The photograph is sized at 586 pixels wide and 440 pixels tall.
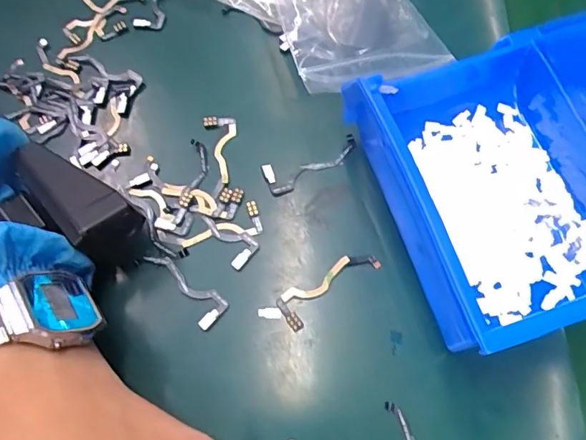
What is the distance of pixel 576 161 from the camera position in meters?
0.264

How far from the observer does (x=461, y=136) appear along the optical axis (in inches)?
10.87

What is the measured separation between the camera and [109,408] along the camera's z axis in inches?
7.28

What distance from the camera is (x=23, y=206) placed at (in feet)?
0.763

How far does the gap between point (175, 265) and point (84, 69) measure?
140 millimetres

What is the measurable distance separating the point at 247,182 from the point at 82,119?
105 millimetres

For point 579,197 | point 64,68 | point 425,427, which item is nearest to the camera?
point 425,427

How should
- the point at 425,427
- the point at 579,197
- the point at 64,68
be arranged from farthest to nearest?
the point at 64,68, the point at 579,197, the point at 425,427

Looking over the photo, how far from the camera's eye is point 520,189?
26.1cm

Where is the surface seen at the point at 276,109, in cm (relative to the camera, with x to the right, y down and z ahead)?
(-0.9, -6.3, 29.3)

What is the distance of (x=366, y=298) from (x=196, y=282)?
0.085 meters

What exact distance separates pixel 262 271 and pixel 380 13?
0.571 feet

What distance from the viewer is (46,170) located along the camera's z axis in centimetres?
24.3

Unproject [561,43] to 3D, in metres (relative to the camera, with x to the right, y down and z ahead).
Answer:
(0.124, -0.081, 0.238)

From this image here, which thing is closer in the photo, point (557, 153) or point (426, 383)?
point (426, 383)

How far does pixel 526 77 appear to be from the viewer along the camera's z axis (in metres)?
0.271

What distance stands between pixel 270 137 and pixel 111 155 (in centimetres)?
8.9

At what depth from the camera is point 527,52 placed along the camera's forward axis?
26.1 centimetres

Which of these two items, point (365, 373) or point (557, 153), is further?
point (557, 153)

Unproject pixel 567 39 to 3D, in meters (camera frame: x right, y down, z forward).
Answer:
(0.125, -0.082, 0.235)

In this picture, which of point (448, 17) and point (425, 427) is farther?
point (448, 17)

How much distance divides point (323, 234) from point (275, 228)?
0.025 m

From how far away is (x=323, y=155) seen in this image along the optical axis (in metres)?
0.279
